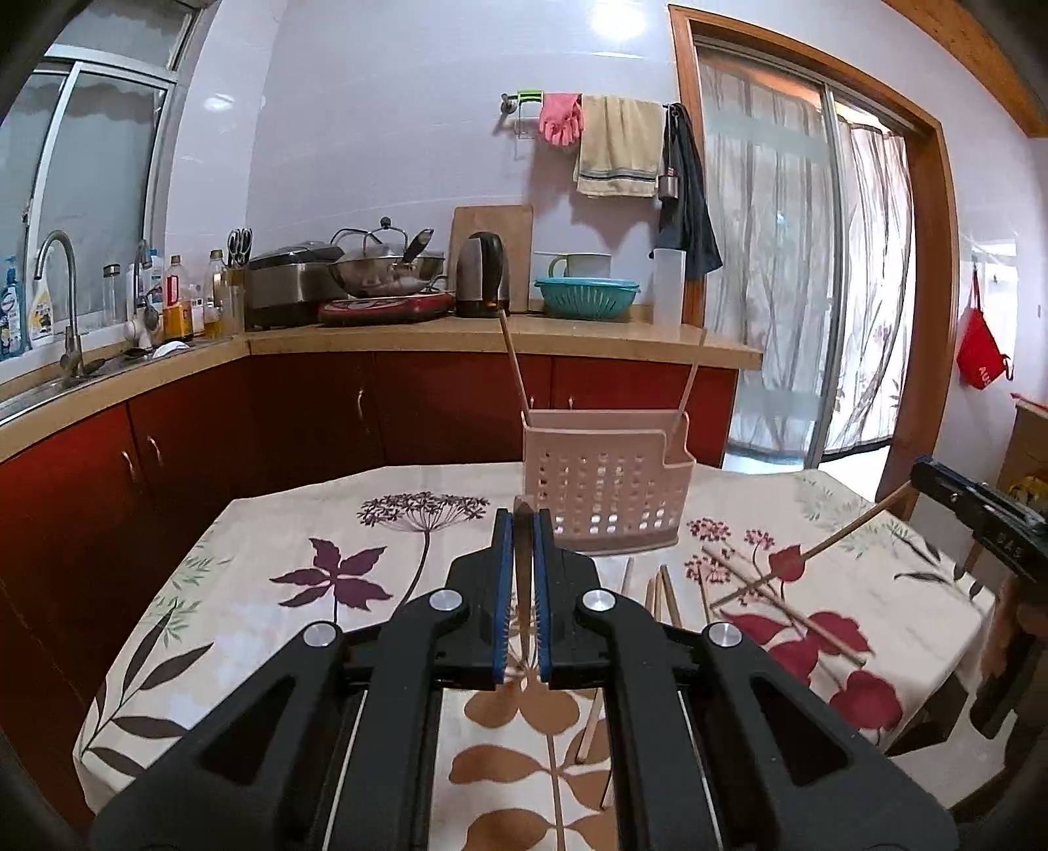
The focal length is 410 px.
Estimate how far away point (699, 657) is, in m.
0.065
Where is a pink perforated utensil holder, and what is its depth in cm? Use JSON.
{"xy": [609, 474], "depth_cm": 38.8}
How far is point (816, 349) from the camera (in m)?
1.328
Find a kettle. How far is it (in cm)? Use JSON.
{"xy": [482, 273], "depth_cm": 97.0}
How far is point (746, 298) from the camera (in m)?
1.330
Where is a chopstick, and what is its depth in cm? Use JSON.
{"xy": [780, 604], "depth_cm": 31.6}
